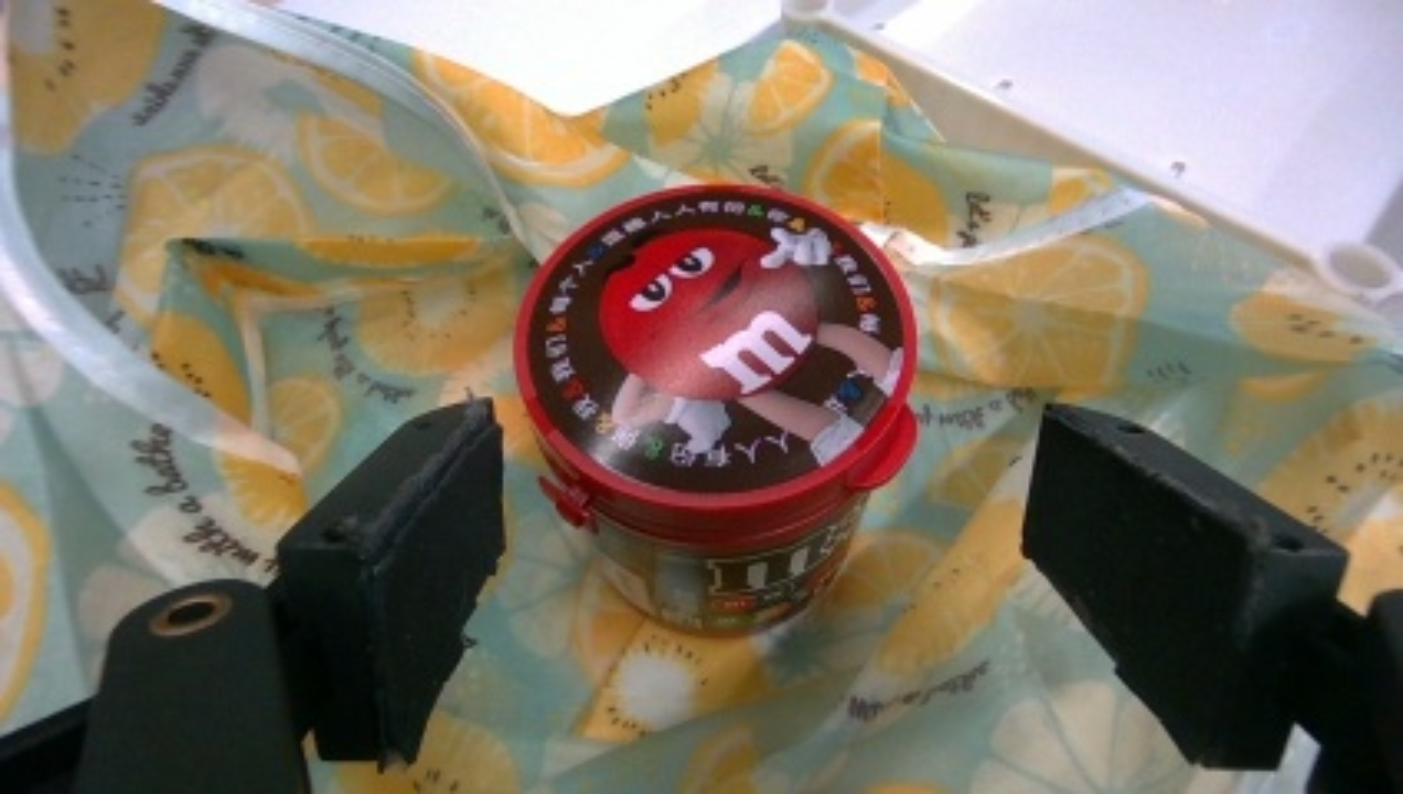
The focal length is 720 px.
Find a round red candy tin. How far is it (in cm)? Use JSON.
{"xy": [719, 325], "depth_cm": 11.2}
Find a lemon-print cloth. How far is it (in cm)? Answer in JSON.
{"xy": [299, 203], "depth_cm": 20.0}
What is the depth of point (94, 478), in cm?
11.3
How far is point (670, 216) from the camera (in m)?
0.13
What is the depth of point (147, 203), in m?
0.17
